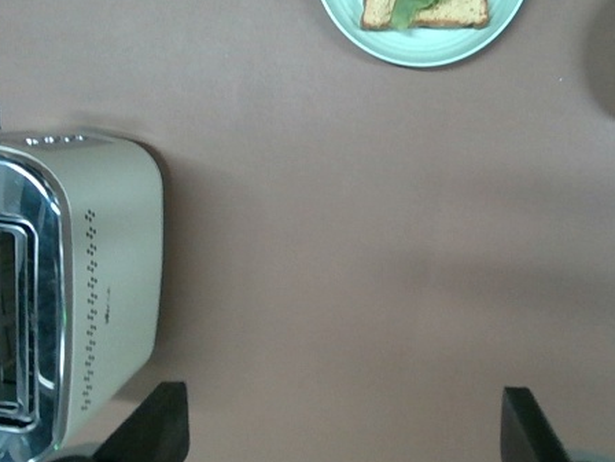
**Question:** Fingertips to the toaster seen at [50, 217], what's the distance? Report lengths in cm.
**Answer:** 30.5 centimetres

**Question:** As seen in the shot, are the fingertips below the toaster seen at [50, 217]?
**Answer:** yes

